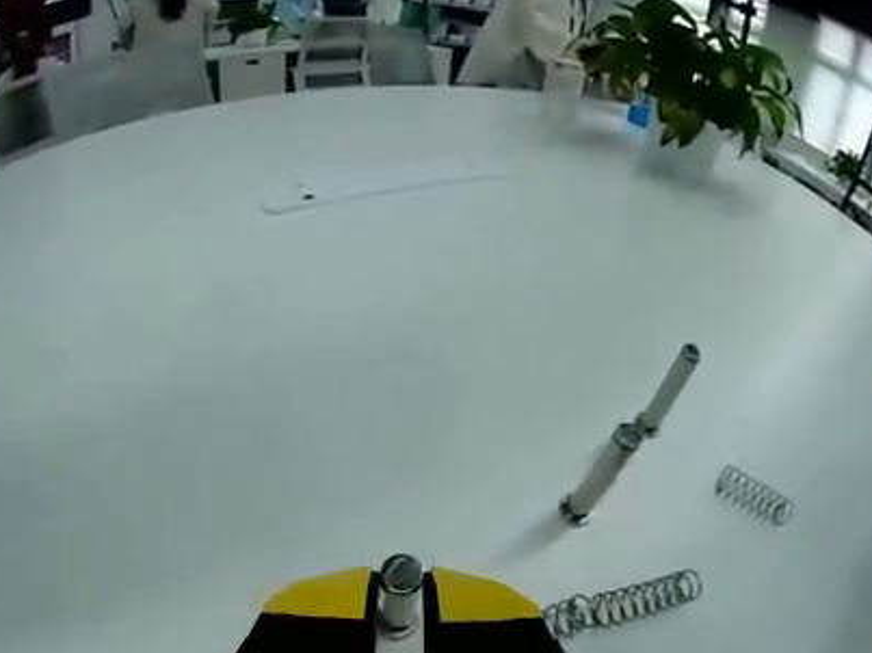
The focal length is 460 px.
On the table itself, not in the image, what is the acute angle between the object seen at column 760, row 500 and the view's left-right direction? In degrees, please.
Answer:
29°
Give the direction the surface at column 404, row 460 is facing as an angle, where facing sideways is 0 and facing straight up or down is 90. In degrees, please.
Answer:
90°
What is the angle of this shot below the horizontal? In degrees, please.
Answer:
38°
